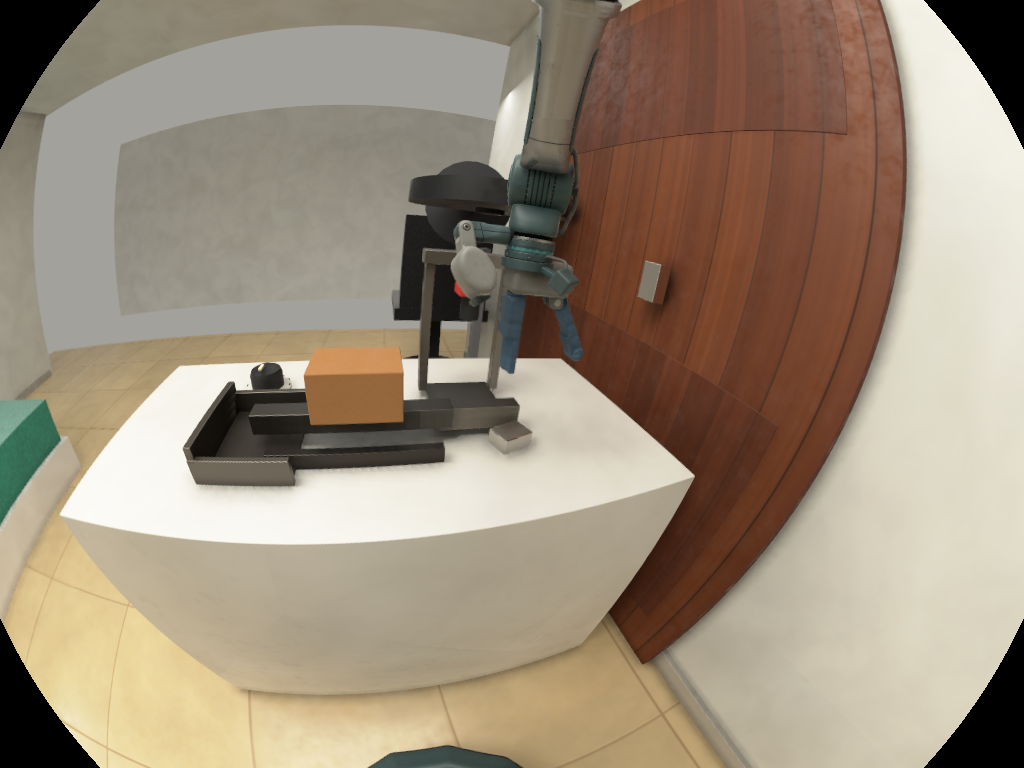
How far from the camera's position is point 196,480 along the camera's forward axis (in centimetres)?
32.5

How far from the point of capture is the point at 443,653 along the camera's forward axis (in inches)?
22.61

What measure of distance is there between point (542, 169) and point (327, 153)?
16.215 ft

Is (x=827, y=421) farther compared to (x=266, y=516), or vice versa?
(x=827, y=421)

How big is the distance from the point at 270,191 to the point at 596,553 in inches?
211.21

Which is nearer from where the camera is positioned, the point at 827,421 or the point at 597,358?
the point at 827,421

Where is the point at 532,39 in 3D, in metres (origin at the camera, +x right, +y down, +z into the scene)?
(0.141, -2.363, 1.464)

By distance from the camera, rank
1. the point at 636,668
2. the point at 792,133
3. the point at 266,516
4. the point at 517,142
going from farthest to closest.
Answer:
the point at 517,142, the point at 636,668, the point at 792,133, the point at 266,516

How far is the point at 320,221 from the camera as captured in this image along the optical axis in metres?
3.828

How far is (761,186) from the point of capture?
49.1 cm

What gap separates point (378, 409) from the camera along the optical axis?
452mm

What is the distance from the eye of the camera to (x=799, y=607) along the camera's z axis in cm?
43.8

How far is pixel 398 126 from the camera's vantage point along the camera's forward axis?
358.0cm

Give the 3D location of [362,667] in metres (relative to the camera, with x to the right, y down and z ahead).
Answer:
(-0.333, 0.632, 0.517)

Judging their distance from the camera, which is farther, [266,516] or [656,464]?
[656,464]

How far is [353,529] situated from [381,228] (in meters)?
4.817

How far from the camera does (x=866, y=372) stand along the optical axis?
36.7 centimetres

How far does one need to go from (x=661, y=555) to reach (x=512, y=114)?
8.528ft

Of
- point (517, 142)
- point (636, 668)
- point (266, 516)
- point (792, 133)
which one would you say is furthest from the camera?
point (517, 142)

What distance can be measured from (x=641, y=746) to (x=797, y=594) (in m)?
0.652

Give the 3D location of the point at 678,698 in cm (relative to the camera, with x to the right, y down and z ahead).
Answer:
(53.8, 101.7, 66.2)

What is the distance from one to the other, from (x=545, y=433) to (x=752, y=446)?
44.4 centimetres

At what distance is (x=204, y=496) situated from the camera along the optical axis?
1.041 ft
